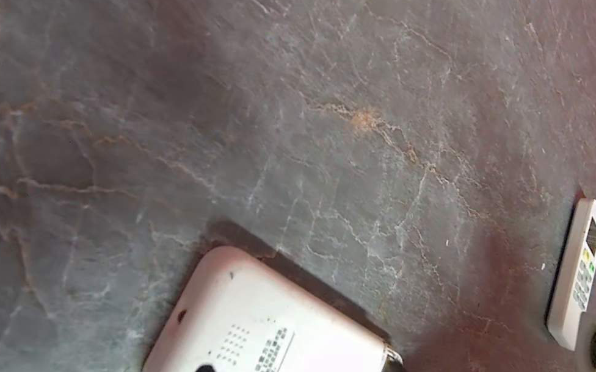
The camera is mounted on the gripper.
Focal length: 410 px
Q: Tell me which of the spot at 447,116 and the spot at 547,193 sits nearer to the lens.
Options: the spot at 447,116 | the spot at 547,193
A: the spot at 447,116
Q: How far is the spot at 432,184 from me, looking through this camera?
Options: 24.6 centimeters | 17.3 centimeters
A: 24.6 centimeters
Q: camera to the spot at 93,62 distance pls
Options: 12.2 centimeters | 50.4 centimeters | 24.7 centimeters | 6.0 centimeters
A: 12.2 centimeters
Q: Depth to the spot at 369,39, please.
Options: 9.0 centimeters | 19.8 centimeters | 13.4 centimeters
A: 19.8 centimeters
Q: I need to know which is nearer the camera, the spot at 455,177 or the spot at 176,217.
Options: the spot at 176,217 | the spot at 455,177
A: the spot at 176,217
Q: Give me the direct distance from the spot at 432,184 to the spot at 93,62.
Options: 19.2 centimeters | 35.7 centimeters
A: 19.2 centimeters
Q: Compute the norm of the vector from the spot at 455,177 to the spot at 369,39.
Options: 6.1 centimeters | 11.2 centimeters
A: 11.2 centimeters
